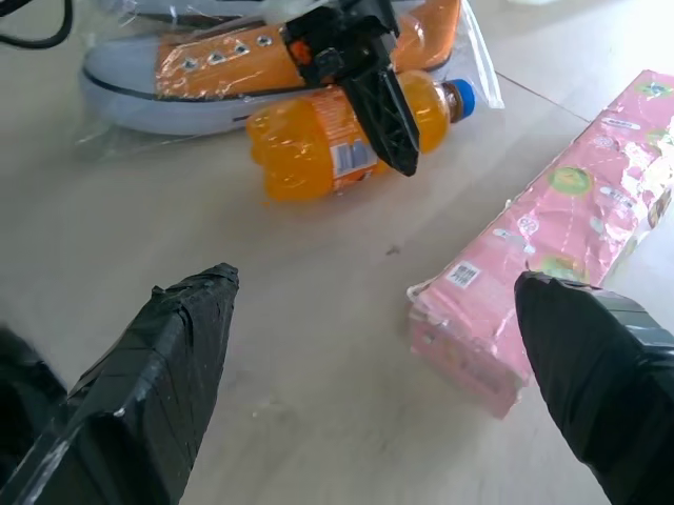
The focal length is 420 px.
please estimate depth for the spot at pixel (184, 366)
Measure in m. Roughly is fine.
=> About 0.07 m from the camera.
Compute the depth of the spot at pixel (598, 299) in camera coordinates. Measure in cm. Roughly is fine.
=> Looks like 7 cm.
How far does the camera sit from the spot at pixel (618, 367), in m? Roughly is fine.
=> Roughly 0.07 m.
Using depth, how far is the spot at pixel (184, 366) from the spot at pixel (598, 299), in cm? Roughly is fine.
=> Somewhere around 7 cm.
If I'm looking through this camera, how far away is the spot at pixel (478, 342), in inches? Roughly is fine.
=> I'd say 7 in.
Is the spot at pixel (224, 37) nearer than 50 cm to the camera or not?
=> yes
